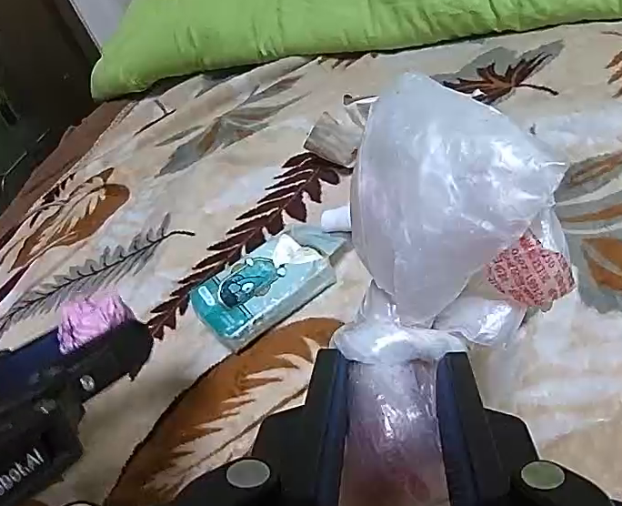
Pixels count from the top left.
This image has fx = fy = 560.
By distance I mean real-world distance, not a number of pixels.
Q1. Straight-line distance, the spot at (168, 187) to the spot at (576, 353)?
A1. Roughly 0.39 meters

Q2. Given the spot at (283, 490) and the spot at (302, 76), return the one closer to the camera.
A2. The spot at (283, 490)

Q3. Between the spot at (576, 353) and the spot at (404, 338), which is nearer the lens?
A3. The spot at (404, 338)

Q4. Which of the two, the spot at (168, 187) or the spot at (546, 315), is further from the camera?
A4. The spot at (168, 187)

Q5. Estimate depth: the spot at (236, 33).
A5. Roughly 0.62 meters

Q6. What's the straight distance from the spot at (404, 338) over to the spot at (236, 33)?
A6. Roughly 0.57 meters

